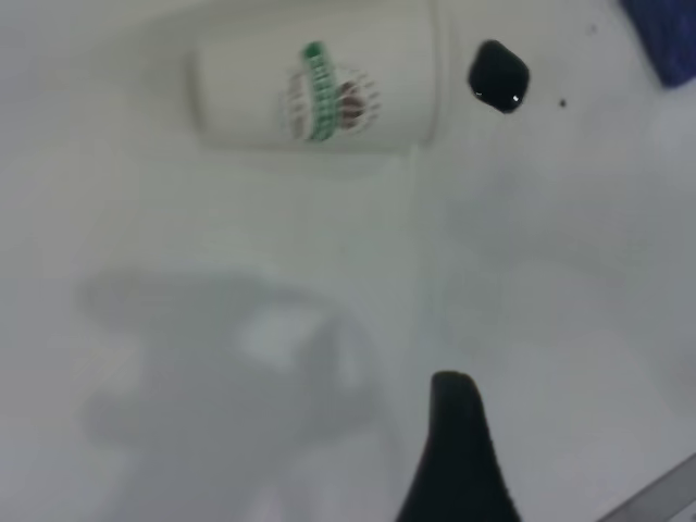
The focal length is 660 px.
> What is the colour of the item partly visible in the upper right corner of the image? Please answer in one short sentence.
The item in the upper right corner is dark blue.
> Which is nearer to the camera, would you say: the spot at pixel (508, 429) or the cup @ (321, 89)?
cup @ (321, 89)
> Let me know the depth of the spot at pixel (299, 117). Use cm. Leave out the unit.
34
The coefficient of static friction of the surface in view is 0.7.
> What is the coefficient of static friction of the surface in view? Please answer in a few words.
It is 0.7.
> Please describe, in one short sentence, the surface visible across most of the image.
It is a smooth, pale, greyish-white surface.
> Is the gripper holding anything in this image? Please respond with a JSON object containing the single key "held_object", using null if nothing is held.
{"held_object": null}
